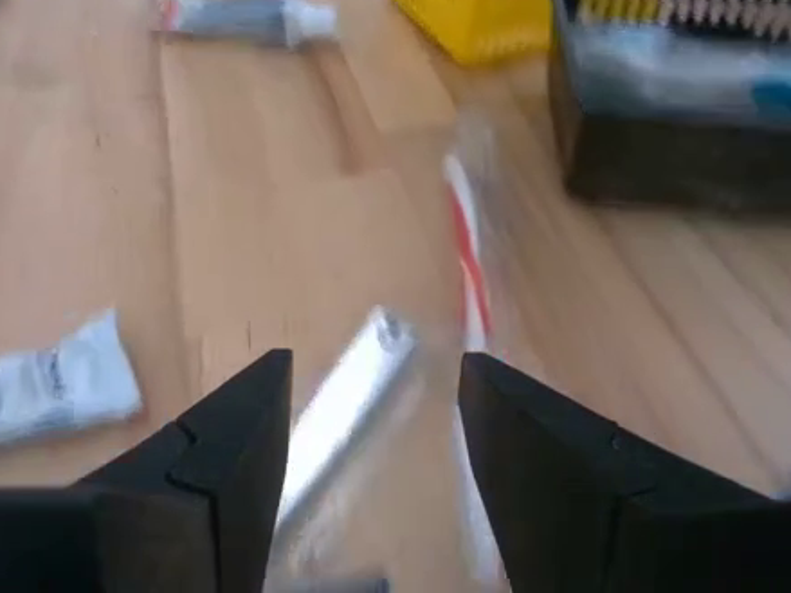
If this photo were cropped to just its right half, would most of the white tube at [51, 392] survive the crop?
no

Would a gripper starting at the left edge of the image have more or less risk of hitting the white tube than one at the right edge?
more

